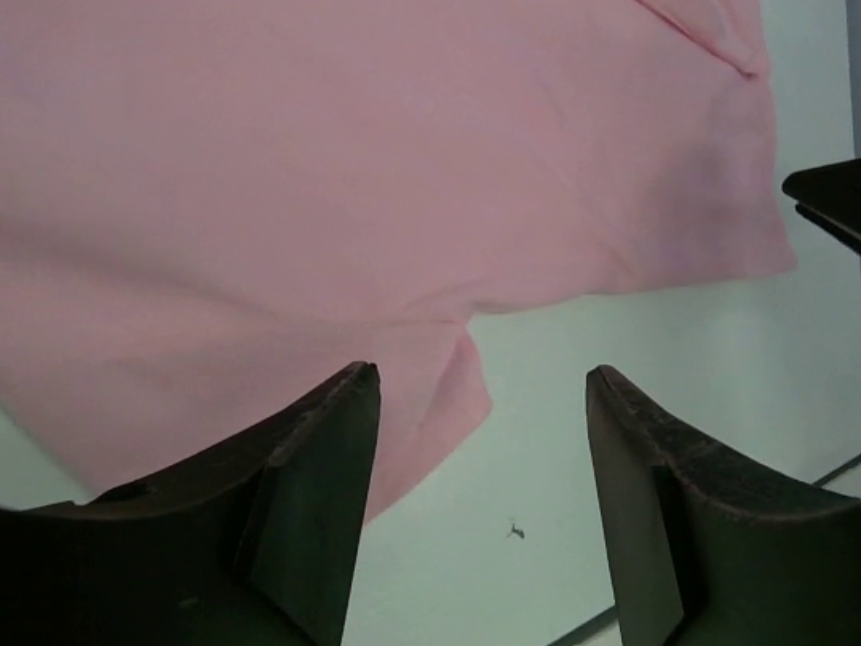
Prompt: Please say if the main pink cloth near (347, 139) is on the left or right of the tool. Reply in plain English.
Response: Left for the main pink cloth near (347, 139).

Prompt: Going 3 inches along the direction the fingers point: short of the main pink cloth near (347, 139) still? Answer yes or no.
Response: yes

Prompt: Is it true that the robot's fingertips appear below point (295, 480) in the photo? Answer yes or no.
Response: No.

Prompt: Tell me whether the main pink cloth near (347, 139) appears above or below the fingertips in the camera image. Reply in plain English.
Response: The main pink cloth near (347, 139) appears above the fingertips in the camera image.

